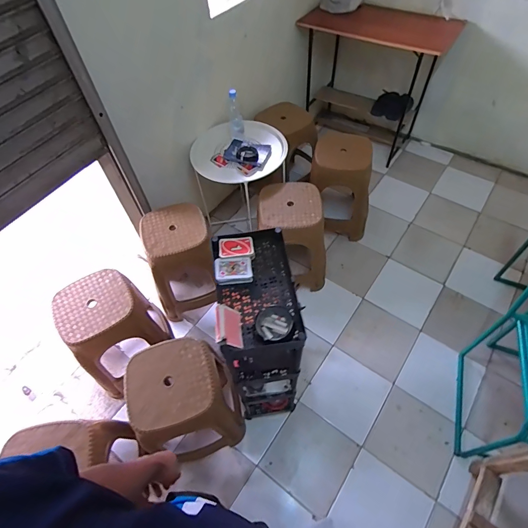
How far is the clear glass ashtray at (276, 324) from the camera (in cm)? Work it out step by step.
Opposite edges: (255, 324), (293, 324)
True size ≈ 9.0 cm
Size in pixels = 293 - 255 = 38 px
Focal length ≈ 340 px
Distance = focal length * true size / size in pixels = 340 * 9.0 / 38 = 80.5 cm
